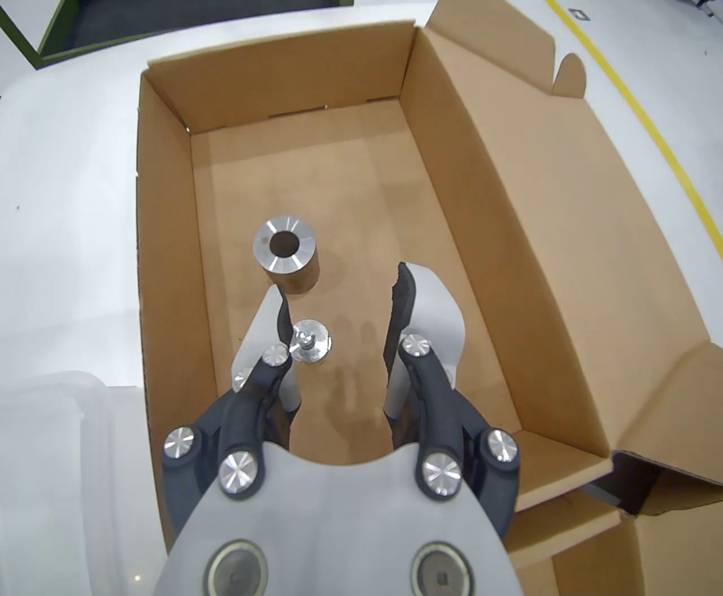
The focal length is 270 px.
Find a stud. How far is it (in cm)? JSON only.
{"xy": [309, 340], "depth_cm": 18.0}
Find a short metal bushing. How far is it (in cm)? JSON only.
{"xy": [286, 254], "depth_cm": 17.4}
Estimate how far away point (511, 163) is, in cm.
17.3
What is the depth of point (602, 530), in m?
0.113
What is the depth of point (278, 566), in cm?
4.4
